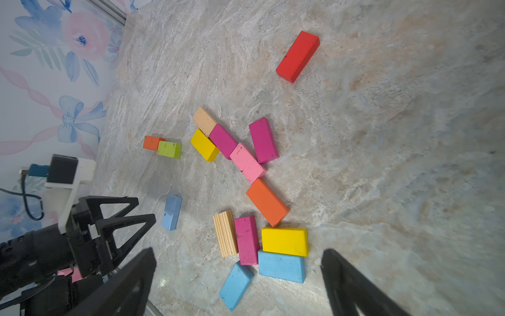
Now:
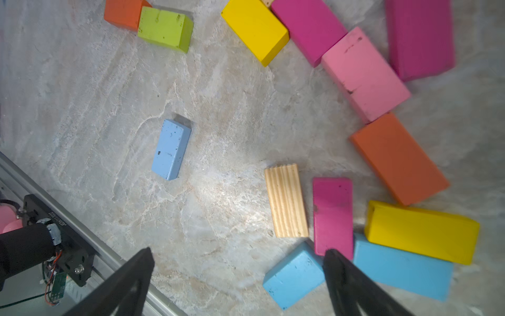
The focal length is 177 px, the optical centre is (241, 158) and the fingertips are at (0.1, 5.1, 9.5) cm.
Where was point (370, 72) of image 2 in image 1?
[247, 161]
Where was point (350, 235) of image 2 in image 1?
[254, 248]
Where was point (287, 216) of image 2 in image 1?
[225, 242]
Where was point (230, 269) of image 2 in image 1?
[205, 289]
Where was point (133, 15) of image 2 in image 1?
[155, 144]
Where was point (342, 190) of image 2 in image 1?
[246, 222]
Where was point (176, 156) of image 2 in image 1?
[173, 215]
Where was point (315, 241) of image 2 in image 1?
[239, 256]
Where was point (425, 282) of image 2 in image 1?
[290, 271]
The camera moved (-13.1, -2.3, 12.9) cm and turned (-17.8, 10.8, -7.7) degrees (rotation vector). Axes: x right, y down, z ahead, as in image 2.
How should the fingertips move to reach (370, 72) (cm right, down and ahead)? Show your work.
In image 1: (247, 161)
Lens distortion: small
With the camera's turn undone = (247, 161) rotated by (17.8, -10.8, 7.7) degrees = (216, 103)
Shift in x = 216 − 370 = -154 px
Pixels from centre = 216 − 241 = -25 px
Depth = (focal length × move right − pixels from centre × move ahead) / shift = (177 × (-13.1) − (-25) × 12.9) / (-154) = (-2318.7 − (-322.5)) / (-154) = -1996.2 / (-154) = 13.0 cm
Right of the camera ≈ 9.6 cm
Down from the camera ≈ -5.9 cm
Offset = (right, down, depth) − fingertips = (9.6, -5.9, 13.0) − (0.1, 5.1, 9.5) = (9.5, -11.0, 3.5) cm
Between the fingers? no
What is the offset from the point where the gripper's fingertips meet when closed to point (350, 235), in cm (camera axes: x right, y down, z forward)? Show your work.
In image 1: (254, 248)
Lens distortion: small
With the camera's turn undone = (254, 248) rotated by (17.8, -10.8, 7.7) degrees = (213, 186)
Shift in x = 213 − 350 = -137 px
Pixels from centre = 213 − 241 = -28 px
Depth = (focal length × move right − pixels from centre × move ahead) / shift = (177 × (-13.1) − (-28) × 12.9) / (-137) = (-2318.7 − (-361.2)) / (-137) = -1957.5 / (-137) = 14.3 cm
Right of the camera ≈ 8.9 cm
Down from the camera ≈ 5.8 cm
Offset = (right, down, depth) − fingertips = (8.9, 5.8, 14.3) − (0.1, 5.1, 9.5) = (8.8, 0.7, 4.8) cm
Between the fingers? no
